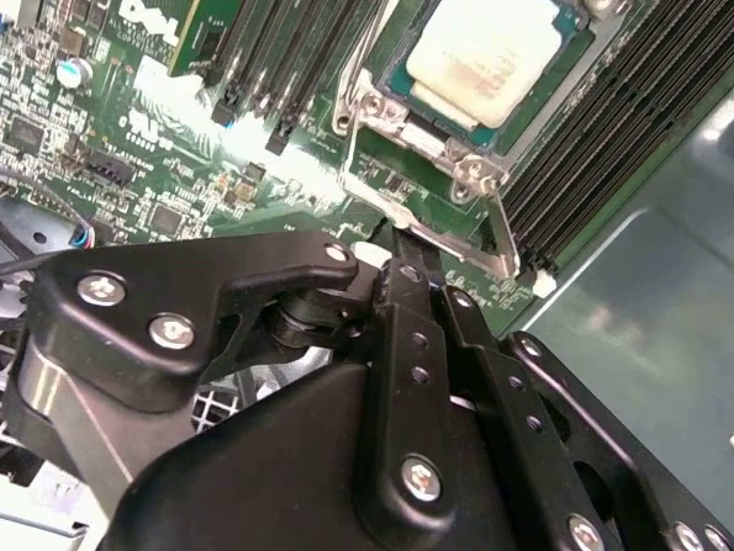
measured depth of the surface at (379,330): 9.6 centimeters
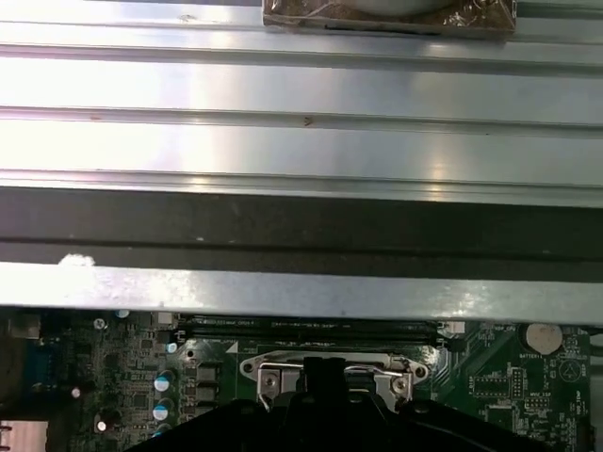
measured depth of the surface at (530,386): 20.5 centimeters
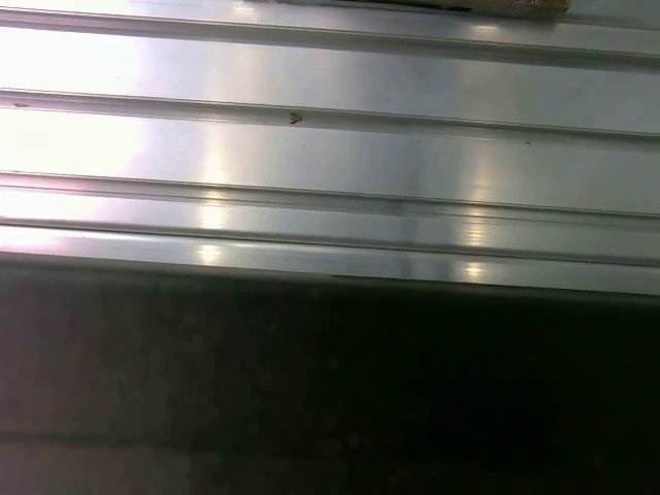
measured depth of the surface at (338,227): 19.8 centimeters
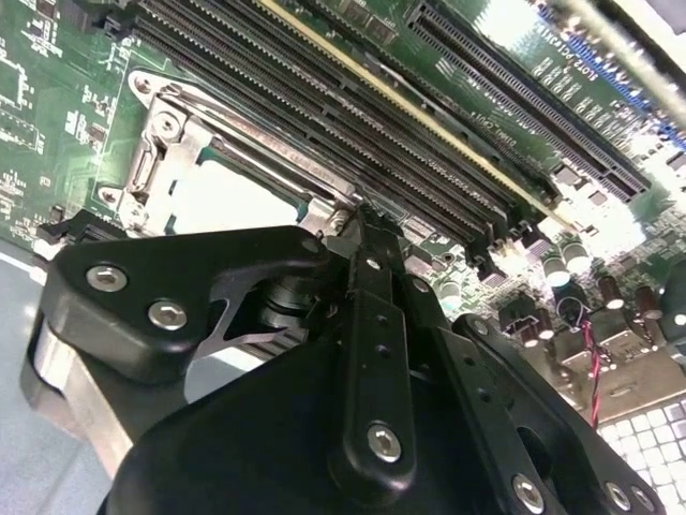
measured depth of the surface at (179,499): 5.0 centimeters
